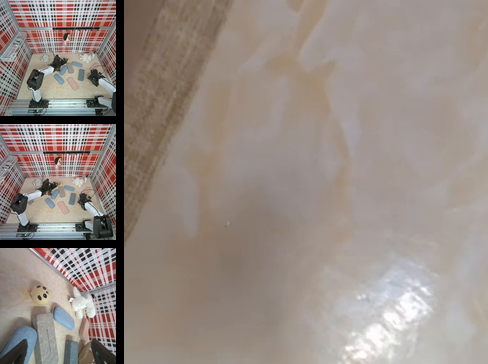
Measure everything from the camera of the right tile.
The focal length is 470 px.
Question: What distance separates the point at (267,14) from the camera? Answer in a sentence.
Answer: The range from the camera to the point at (267,14) is 14.8 cm.

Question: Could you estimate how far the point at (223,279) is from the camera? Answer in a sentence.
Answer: The estimated depth of the point at (223,279) from the camera is 14.3 cm.

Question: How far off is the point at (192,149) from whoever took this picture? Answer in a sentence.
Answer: In this image, the depth of the point at (192,149) is roughly 14.1 cm.

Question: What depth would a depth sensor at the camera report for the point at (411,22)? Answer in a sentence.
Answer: Measured from the camera, the point at (411,22) is 15.7 cm away.

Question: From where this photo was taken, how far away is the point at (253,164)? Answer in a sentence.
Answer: From the viewpoint of this photo, the point at (253,164) is 14.5 cm away.

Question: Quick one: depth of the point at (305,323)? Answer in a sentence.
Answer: Seen from the camera, the point at (305,323) lies at a depth of 14.8 cm.

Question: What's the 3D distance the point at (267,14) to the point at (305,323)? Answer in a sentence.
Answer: The vector from the point at (267,14) to the point at (305,323) has a length of 8.7 cm.

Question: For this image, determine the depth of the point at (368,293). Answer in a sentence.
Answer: From the viewpoint of this photo, the point at (368,293) is 15.2 cm away.

